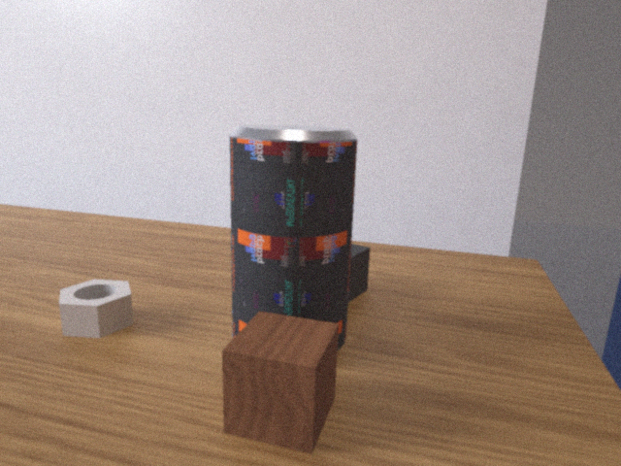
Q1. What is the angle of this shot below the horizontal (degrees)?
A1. 15°

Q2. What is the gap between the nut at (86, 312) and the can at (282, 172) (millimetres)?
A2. 65 millimeters

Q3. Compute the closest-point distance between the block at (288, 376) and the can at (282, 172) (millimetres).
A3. 13 millimeters

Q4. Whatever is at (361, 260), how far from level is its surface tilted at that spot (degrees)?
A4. 90°

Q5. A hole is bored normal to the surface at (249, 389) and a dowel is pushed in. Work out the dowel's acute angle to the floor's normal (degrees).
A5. 90°

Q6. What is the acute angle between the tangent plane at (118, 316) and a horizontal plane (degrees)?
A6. 90°

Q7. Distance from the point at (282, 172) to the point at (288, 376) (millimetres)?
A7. 90 millimeters

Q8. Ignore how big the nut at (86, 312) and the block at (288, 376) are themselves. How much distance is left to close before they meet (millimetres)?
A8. 101 millimeters

